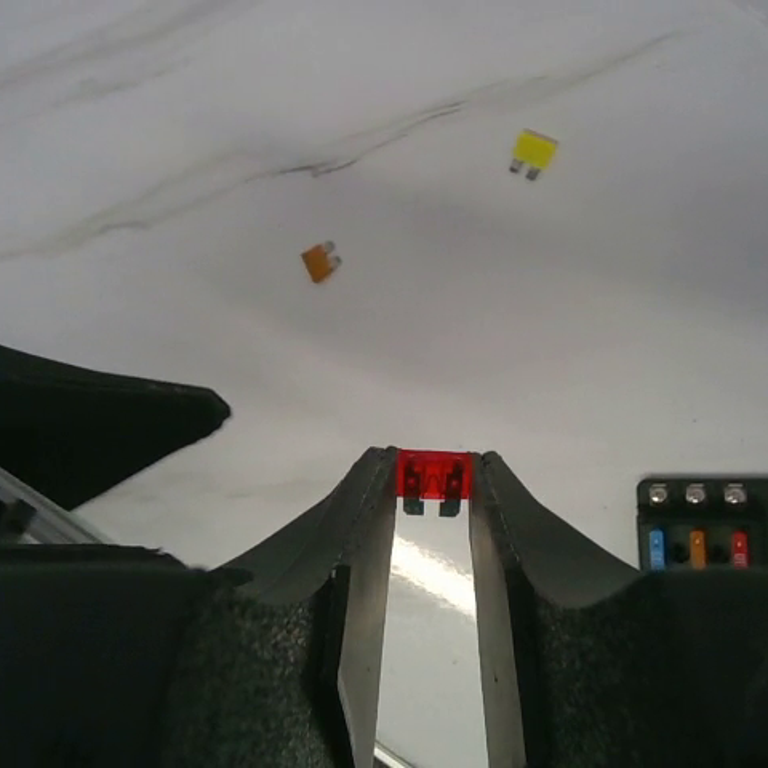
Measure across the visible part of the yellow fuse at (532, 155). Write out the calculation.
Physical size ≈ 1.9 cm
Opposite edges: (515, 147), (550, 164)
Size in pixels = √((550 − 515)² + (164 − 147)²) = 39 px
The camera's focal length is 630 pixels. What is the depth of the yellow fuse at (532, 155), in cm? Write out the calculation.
Depth = focal length × physical size ÷ size in pixels = 630 × 1.9 ÷ 39 = 30.7 cm
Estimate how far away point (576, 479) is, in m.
0.292
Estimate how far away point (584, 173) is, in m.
0.291
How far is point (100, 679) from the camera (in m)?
0.030
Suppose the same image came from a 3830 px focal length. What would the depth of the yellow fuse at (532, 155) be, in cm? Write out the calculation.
Depth = focal length × physical size ÷ size in pixels = 3830 × 1.9 ÷ 39 = 186.6 cm
